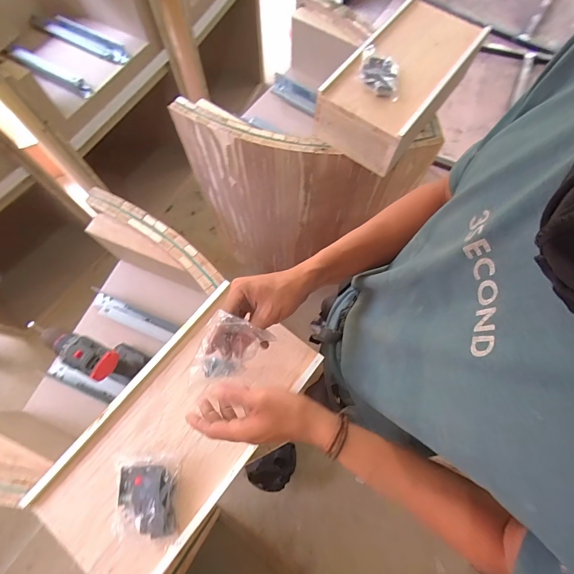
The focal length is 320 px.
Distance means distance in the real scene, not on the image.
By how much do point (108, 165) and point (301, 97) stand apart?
1.008m

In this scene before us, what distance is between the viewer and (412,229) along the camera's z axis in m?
0.424

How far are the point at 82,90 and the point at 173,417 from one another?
1.302 meters

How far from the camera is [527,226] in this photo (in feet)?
0.668

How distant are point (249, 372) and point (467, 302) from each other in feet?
1.084

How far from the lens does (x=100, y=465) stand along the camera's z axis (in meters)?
0.448

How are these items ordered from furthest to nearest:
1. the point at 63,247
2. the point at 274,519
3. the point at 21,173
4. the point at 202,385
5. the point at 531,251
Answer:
the point at 63,247
the point at 274,519
the point at 21,173
the point at 202,385
the point at 531,251

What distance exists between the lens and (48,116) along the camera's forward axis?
1.118 metres

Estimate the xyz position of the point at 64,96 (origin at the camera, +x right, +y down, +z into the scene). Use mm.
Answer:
(-786, -672, 1146)

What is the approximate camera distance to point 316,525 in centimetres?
138.2

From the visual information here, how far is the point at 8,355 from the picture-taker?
1581 mm

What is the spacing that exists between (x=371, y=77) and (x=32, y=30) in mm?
1367

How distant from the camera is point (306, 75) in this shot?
1245mm

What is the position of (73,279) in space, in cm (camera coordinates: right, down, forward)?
(-106.2, -3.6, 161.0)

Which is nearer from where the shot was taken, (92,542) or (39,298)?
(92,542)

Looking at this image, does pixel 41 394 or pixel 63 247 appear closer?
pixel 41 394

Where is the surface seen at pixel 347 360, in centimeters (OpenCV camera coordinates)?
(8.6, 10.3, 45.7)

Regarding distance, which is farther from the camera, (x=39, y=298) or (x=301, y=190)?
(x=39, y=298)

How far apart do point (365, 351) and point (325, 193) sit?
0.624m

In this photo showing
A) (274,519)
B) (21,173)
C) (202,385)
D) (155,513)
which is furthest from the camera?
(274,519)

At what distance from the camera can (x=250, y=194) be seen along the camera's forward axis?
1.033 meters

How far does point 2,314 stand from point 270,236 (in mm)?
1242

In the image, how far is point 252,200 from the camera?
1.059 metres
